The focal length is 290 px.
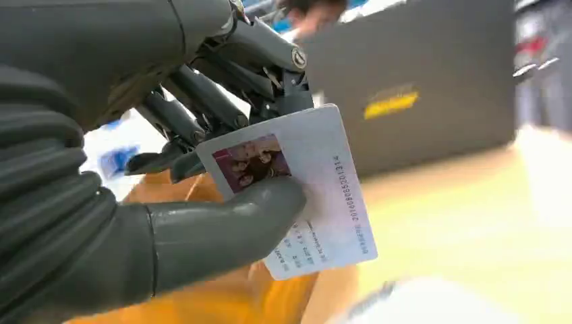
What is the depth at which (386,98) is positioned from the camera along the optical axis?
423 mm

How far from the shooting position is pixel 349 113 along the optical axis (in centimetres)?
43.6

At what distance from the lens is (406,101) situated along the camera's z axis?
1.383 ft

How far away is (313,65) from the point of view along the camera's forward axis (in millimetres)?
410

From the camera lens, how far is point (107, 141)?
559 millimetres

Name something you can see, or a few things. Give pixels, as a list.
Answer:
- white rectangular photo card (325,190)
